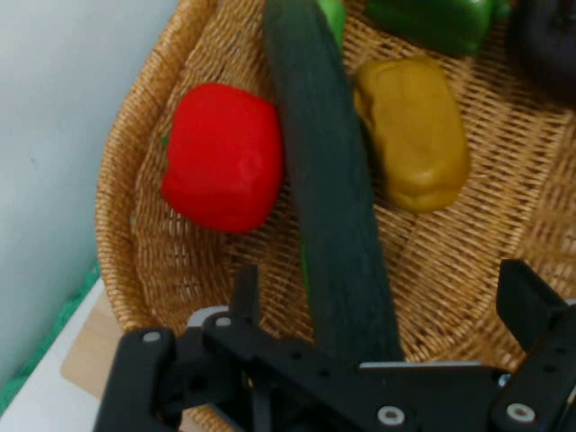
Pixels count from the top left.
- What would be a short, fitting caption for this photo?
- Robot gripper over a basket of produce
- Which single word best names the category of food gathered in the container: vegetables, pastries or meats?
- Vegetables
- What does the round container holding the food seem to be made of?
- Woven wicker
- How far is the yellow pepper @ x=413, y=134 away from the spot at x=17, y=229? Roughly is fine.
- Roughly 35 cm in a straight line.
